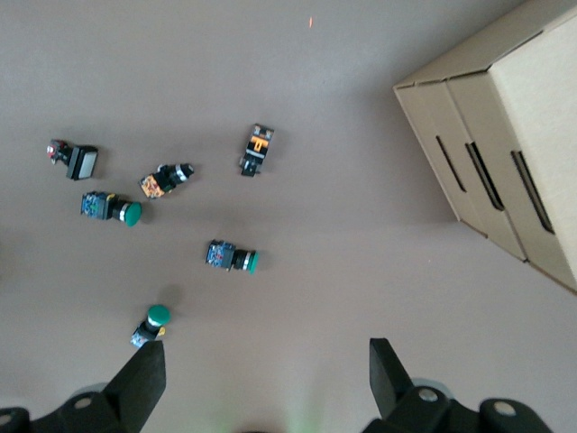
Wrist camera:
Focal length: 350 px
- If you measured from the camera, would point x=451, y=107 or point x=213, y=202 be closer?
- point x=451, y=107
- Is point x=291, y=383 nearer to the point the photo was taken from than point x=354, y=190?
- nope
- How far is point x=354, y=190 located from point x=421, y=249 (centimeters)?
- 15.5 cm
- How far away does point x=67, y=207 sit from the point where this was shot (centimeters)?
- 54.6 cm
